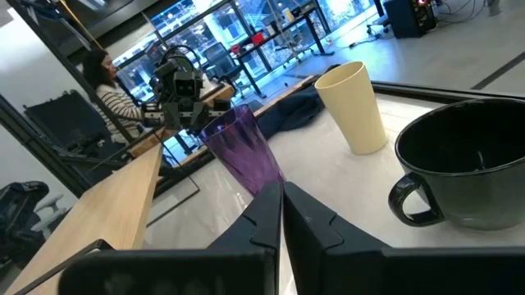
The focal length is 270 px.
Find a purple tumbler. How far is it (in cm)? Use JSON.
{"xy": [232, 138], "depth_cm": 37.7}
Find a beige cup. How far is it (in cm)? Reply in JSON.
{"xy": [343, 86], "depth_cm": 37.2}
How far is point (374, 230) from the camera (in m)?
0.306
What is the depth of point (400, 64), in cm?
295.9
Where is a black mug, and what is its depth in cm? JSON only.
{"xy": [460, 147], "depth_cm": 27.1}
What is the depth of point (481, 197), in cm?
20.6
